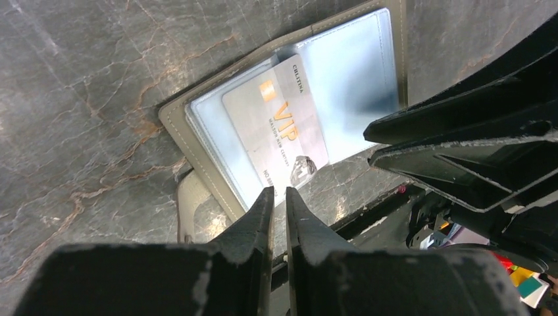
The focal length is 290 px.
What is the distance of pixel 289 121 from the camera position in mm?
182

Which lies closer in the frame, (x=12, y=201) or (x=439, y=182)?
(x=12, y=201)

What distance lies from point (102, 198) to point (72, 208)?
13 mm

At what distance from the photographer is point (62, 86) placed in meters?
0.12

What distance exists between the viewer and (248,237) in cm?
8.4

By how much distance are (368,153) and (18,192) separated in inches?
9.42

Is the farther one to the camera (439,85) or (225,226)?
(439,85)

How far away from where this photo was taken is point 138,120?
0.463ft

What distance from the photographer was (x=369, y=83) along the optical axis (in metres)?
0.20

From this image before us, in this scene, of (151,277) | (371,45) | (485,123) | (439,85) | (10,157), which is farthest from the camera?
(439,85)

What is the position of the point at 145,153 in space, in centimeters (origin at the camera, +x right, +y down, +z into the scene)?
(-7.2, -0.3, 14.9)

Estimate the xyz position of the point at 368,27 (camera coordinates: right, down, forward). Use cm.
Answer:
(5.0, -7.8, 16.8)

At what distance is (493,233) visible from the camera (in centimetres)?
34.9

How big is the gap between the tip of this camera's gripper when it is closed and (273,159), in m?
0.04

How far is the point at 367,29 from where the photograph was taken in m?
0.17

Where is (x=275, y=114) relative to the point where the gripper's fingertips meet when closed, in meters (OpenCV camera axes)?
(-0.003, -0.046, 0.024)

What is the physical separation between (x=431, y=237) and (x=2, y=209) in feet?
1.57

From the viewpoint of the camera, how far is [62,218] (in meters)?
0.14

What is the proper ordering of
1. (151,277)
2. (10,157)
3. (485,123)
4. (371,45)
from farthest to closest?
(371,45), (485,123), (10,157), (151,277)

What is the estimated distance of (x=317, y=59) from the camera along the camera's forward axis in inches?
6.77

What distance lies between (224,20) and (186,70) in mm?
33

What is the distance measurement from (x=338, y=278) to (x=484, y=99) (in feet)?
0.57

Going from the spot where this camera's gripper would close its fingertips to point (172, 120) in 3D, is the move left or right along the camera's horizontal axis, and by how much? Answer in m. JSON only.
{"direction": "left", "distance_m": 0.056}

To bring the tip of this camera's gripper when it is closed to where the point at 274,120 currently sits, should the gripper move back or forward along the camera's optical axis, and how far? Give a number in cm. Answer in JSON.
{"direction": "forward", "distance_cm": 2.6}

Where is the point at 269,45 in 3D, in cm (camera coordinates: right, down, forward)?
(-0.8, -6.7, 16.6)

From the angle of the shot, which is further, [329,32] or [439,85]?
[439,85]

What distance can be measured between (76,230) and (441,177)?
0.21 meters
